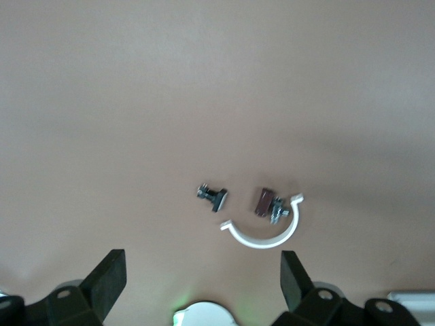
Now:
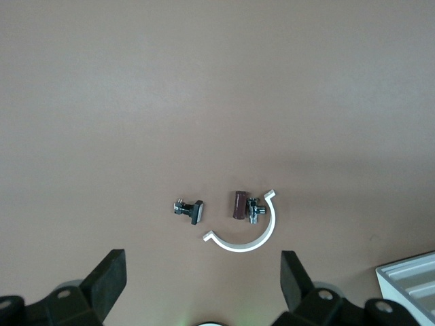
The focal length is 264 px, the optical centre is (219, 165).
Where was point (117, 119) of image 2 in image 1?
[156, 91]
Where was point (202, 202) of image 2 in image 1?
[226, 191]
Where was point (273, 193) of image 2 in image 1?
[301, 198]
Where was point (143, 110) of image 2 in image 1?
[183, 86]
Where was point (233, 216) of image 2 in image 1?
[255, 211]
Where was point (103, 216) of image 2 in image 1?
[128, 184]
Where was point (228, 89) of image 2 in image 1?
[277, 80]
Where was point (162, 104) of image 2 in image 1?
[205, 84]
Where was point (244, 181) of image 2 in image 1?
[273, 179]
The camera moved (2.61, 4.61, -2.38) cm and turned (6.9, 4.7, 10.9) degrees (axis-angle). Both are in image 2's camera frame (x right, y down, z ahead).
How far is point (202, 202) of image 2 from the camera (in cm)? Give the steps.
Same point in image 1: (226, 191)
Lens distortion: small
Corrected for the turn = (226, 191) rotated by (-6.9, -4.7, -10.9) degrees = (212, 224)
Parallax in y = 224 - 202 = 22 px
Pixels from centre = 224 - 165 = 59 px
Depth = (focal length · move down - pixels from centre · move ahead) / parallax = (264 · 4.61 - 59 · (-2.38)) / 22 = (1217.04 - (-140.42)) / 22 = 1357.46 / 22 = 61.7 cm
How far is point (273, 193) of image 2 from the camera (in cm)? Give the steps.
Same point in image 1: (301, 198)
Lens distortion: small
Corrected for the turn = (301, 198) rotated by (-6.9, -4.7, -10.9) degrees = (287, 215)
Parallax in y = 215 - 193 = 22 px
Pixels from centre = 215 - 165 = 50 px
Depth = (focal length · move down - pixels from centre · move ahead) / parallax = (264 · 4.61 - 50 · (-2.38)) / 22 = (1217.04 - (-119)) / 22 = 1336.04 / 22 = 60.7 cm
